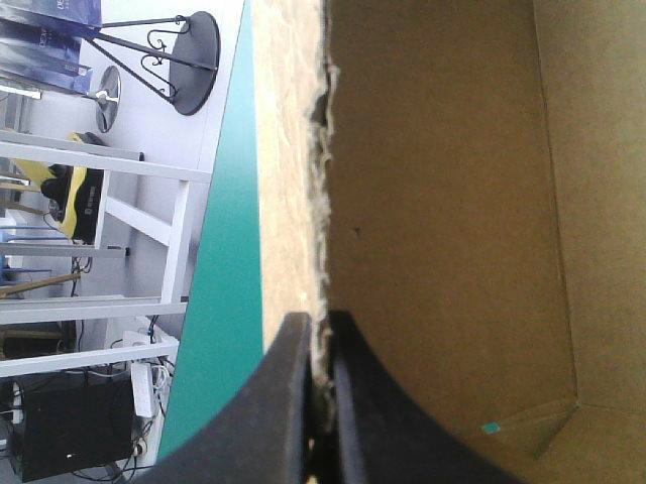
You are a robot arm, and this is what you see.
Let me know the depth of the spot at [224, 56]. ~211.9 centimeters
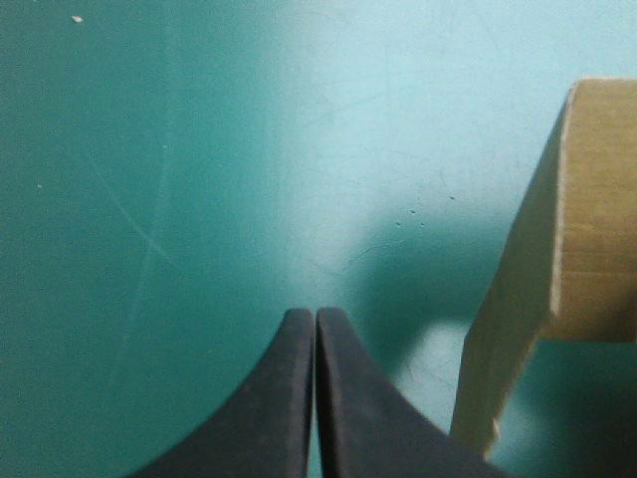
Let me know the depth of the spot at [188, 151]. ~34.1 centimeters
